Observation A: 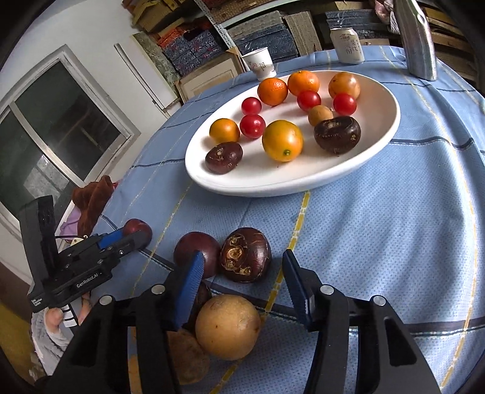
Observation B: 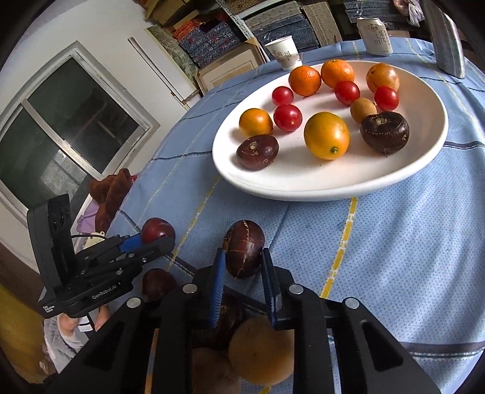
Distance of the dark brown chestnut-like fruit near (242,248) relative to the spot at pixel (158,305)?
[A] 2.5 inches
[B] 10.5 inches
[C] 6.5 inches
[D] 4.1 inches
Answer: A
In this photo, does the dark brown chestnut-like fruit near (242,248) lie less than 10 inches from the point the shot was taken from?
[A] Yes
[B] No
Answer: A
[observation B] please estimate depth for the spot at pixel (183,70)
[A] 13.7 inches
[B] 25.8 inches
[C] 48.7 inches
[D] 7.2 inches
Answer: C
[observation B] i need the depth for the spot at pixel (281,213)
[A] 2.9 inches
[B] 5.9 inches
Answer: B
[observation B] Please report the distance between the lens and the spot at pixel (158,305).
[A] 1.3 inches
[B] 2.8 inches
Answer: B
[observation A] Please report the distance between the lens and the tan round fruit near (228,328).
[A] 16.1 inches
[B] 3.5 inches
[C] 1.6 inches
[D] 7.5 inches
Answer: B
